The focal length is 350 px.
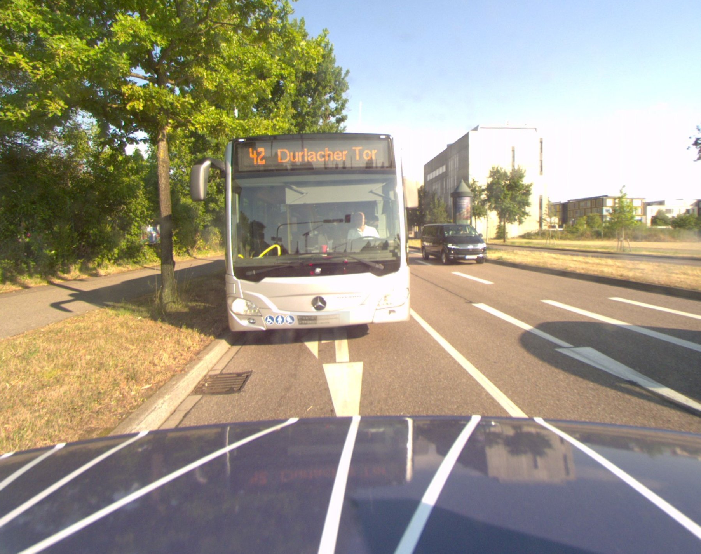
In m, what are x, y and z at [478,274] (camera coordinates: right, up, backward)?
(4.85, 0.14, -13.32)

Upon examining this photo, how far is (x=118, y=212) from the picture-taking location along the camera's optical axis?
13.6 metres

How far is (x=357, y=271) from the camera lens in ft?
15.5

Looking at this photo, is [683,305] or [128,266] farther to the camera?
[128,266]

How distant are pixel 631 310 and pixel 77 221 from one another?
15461 mm

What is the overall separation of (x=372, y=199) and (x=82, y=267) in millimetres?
11362

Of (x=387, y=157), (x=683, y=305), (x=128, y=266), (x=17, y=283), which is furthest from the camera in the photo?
(x=128, y=266)

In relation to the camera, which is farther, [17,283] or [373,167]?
[17,283]

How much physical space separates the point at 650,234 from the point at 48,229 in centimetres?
7583

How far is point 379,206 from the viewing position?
4801mm

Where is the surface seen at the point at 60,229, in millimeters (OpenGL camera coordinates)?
(-8639, 1448, -10668)

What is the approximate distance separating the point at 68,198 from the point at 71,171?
3.12ft

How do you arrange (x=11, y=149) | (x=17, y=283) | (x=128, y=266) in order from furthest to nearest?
(x=128, y=266) > (x=17, y=283) > (x=11, y=149)

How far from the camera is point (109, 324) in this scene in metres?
6.23

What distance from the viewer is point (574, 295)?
8743 mm

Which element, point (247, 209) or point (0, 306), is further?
point (0, 306)

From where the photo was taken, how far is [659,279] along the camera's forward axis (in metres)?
9.87

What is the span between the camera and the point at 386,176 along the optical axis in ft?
15.4

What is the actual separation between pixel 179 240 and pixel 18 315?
12.3m

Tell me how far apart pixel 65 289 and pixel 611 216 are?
34670mm

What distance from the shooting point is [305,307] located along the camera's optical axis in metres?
4.60

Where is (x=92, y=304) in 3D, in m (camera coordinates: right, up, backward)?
(-5.65, -0.56, -8.01)

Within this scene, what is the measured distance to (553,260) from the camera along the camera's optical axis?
15.7 m
